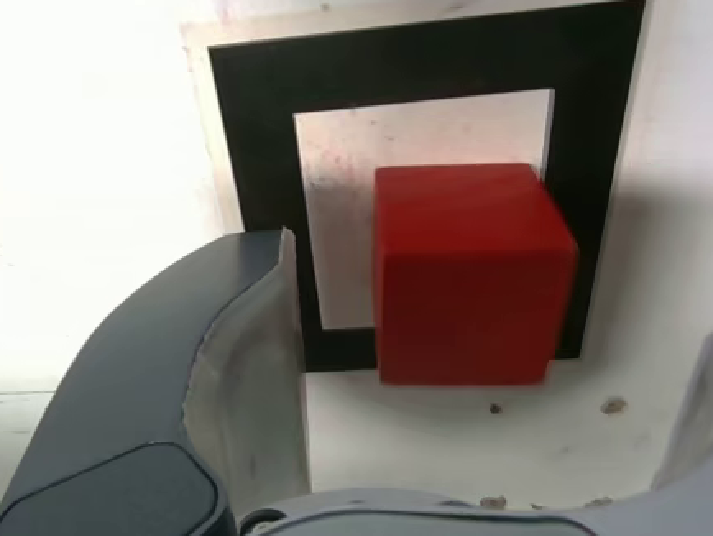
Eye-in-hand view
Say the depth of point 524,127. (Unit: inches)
Depth: 6.4 inches.

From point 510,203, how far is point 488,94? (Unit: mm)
I get 27 millimetres.

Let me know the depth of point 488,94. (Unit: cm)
It's roughly 15.8 centimetres from the lens.

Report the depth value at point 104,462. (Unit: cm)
Depth: 7.0 centimetres.

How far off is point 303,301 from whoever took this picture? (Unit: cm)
It's about 19.4 centimetres away.

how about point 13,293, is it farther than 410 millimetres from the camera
nope

